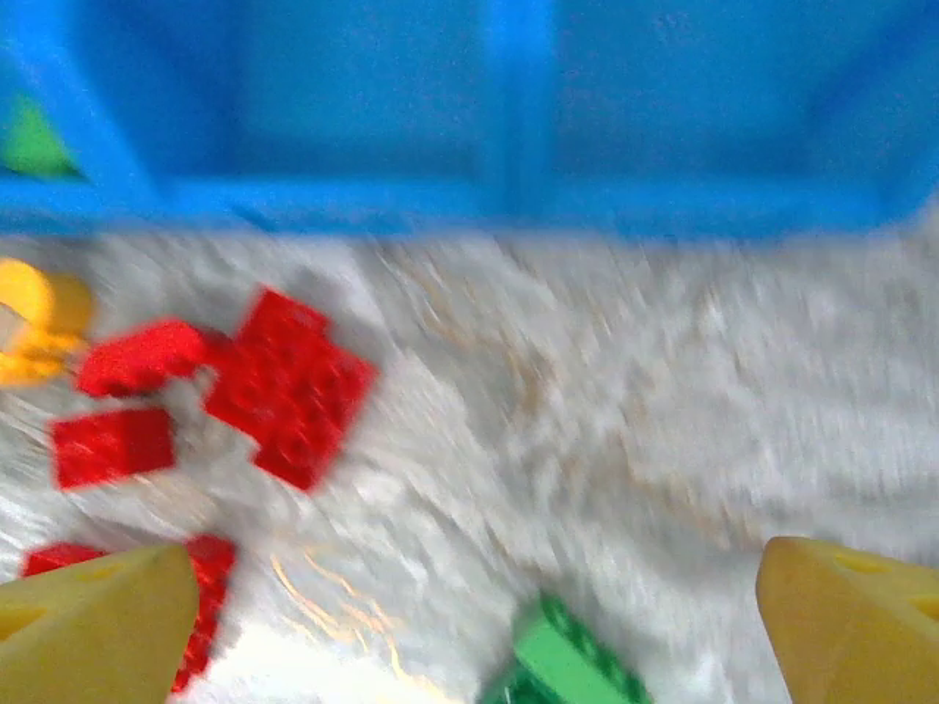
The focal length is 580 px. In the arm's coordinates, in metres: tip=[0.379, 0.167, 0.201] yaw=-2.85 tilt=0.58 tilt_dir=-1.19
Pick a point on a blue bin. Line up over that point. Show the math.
Blue bin: at (634, 118)
Spot straight below the gripper: (500, 480)
Gap right in the image ~ 0.070 m
Gap up in the image ~ 0.172 m
Image right, in the arm's axes = (cos(yaw), sin(yaw)) = (cos(-2.85), sin(-2.85)) = (-0.958, -0.287)
Image up, in the arm's axes = (-sin(yaw), cos(yaw)) = (0.287, -0.958)
Move = gap right * image right + gap up * image up = 0.070 * (-0.958, -0.287) + 0.172 * (0.287, -0.958) = (-0.018, -0.185) m
Goal = tip + move = (0.379, 0.167) + (-0.018, -0.185) = (0.361, -0.018) m
Length of the move = sqrt((-0.018)**2 + (-0.185)**2) = 0.186 m
Lined up before the move (within 0.02 m)? 0.186 >= 0.02, so no
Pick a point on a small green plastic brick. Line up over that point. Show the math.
Small green plastic brick: at (555, 646)
Spot straight below the gripper: (500, 480)
Gap right in the image ~ 0.020 m
Gap up in the image ~ -0.065 m
Image right, in the arm's axes = (cos(yaw), sin(yaw)) = (cos(-2.85), sin(-2.85)) = (-0.958, -0.287)
Image up, in the arm's axes = (-sin(yaw), cos(yaw)) = (0.287, -0.958)
Move = gap right * image right + gap up * image up = 0.020 * (-0.958, -0.287) + (-0.065) * (0.287, -0.958) = (-0.038, 0.057) m
Goal = tip + move = (0.379, 0.167) + (-0.038, 0.057) = (0.341, 0.224) m
Length of the move = sqrt((-0.038)**2 + 0.057**2) = 0.069 m
Lined up before the move (within 0.02 m)? 0.069 >= 0.02, so no
